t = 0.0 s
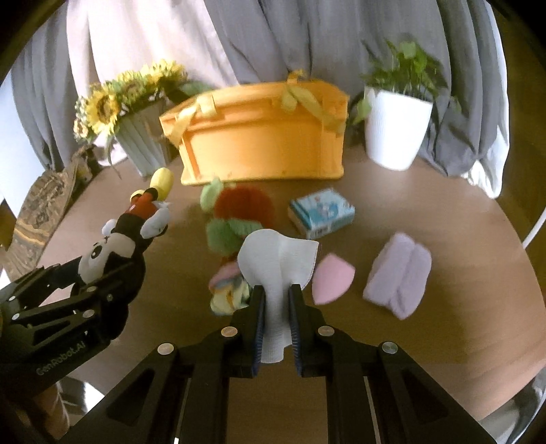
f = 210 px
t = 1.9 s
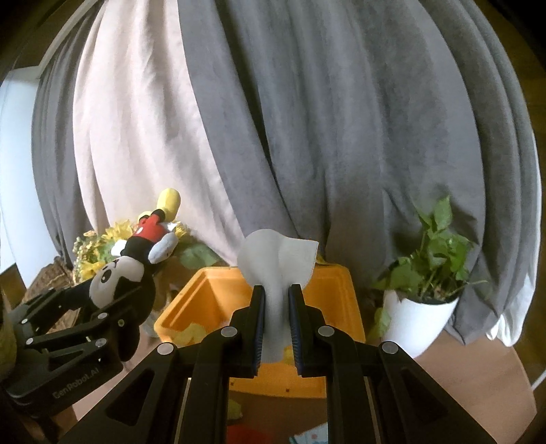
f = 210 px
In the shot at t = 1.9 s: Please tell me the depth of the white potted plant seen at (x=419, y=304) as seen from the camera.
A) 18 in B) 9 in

B

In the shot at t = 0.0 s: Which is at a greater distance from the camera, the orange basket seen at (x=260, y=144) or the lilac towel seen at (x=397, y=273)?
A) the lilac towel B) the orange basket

B

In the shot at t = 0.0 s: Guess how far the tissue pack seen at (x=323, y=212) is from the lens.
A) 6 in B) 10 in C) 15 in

B

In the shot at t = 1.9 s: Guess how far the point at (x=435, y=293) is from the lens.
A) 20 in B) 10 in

B

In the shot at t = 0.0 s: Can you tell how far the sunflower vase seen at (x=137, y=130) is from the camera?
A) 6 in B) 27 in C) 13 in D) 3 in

C

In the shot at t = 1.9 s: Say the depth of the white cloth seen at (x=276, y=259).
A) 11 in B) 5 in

B

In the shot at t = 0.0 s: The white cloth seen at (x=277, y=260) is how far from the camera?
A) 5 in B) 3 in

A

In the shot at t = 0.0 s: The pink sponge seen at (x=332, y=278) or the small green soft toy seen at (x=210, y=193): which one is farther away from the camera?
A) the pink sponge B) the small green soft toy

B

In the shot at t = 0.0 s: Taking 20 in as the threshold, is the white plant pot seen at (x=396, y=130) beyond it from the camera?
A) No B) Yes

A

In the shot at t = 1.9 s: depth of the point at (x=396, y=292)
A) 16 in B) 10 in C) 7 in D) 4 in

B

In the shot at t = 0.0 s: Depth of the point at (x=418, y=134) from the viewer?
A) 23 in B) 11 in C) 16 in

B

